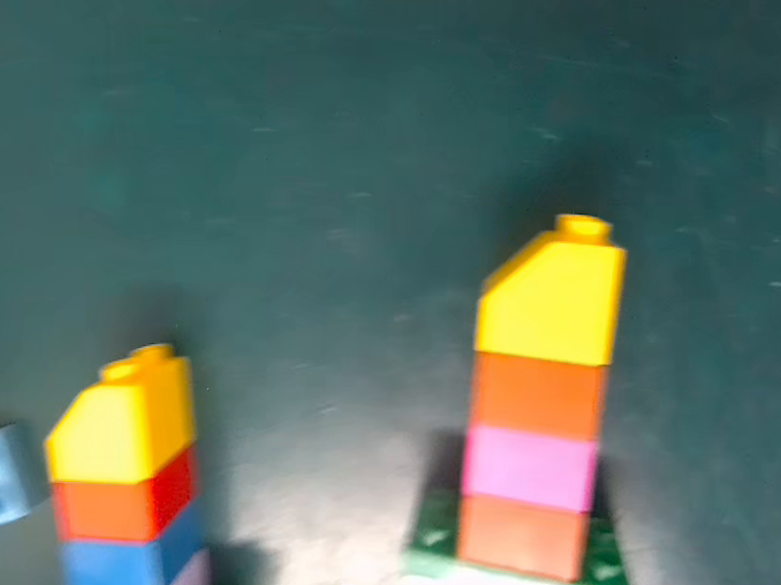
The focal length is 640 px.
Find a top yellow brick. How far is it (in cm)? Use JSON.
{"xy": [549, 302], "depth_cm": 16.1}
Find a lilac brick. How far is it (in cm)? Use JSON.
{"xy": [530, 468], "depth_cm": 17.0}
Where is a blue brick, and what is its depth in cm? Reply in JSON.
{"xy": [109, 566], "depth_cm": 20.5}
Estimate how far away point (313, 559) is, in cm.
22.5
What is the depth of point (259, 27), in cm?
20.4
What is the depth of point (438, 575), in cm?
18.1
